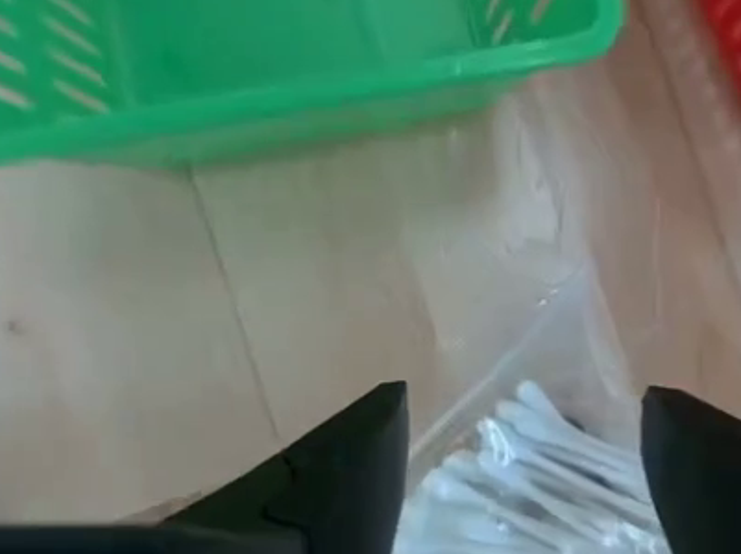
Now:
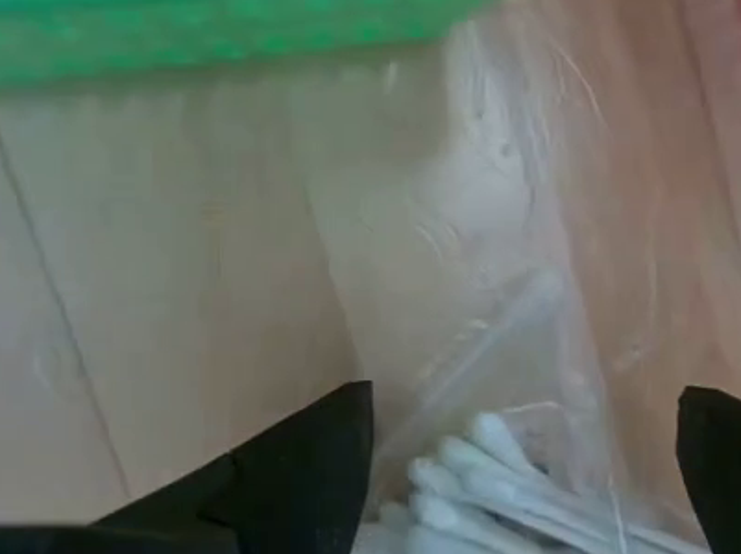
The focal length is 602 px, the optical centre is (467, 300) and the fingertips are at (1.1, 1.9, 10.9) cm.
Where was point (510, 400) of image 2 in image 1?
[553, 367]
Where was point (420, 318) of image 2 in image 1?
[483, 311]
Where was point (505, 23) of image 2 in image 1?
[533, 92]
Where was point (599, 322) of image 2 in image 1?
[617, 308]
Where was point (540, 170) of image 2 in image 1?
[565, 197]
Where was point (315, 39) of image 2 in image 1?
[403, 118]
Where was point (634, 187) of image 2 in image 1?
[638, 206]
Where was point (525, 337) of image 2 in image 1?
[560, 323]
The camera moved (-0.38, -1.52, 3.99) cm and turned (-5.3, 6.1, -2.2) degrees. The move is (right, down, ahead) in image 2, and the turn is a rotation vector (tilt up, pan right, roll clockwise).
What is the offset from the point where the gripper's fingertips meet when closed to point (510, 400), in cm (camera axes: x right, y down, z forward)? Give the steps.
Match in image 1: (553, 367)
Lens distortion: small
With the camera's turn undone = (553, 367) rotated by (5.3, -6.1, 2.2) degrees = (486, 313)
Shift in y = 313 - 400 = -87 px
Pixels from centre = 313 - 300 = 13 px
Depth = (focal length · move down - pixels from centre · move ahead) / shift = (602 · (-1.52) - 13 · 3.99) / (-87) = (-915.04 - 51.87) / (-87) = -966.91 / (-87) = 11.1 cm
Right of the camera = (x - centre x) · depth / focal length = (510 - 467) · 11.1 / 602 = 0.8 cm
Down from the camera = (y - centre y) · depth / focal length = (400 - 300) · 11.1 / 602 = 1.8 cm
From the fingertips = (right, down, depth) - fingertips = (0.8, 1.8, 11.1) - (1.1, 1.9, 10.9) = (-0.3, -0.1, 0.2) cm
Between the fingers? yes
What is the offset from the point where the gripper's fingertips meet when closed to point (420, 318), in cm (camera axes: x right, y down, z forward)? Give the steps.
Match in image 1: (483, 311)
Lens distortion: small
With the camera's turn undone = (483, 311) rotated by (5.3, -6.1, 2.2) degrees = (419, 255)
Shift in y = 255 - 318 = -63 px
Pixels from centre = 255 - 300 = -45 px
Depth = (focal length · move down - pixels from centre · move ahead) / shift = (602 · (-1.52) - (-45) · 3.99) / (-63) = (-915.04 - (-179.55)) / (-63) = -735.49 / (-63) = 11.7 cm
Right of the camera = (x - centre x) · depth / focal length = (420 - 467) · 11.7 / 602 = -0.9 cm
Down from the camera = (y - centre y) · depth / focal length = (318 - 300) · 11.7 / 602 = 0.3 cm
From the fingertips = (right, down, depth) - fingertips = (-0.9, 0.3, 11.7) - (1.1, 1.9, 10.9) = (-2.0, -1.6, 0.8) cm
Between the fingers? maybe
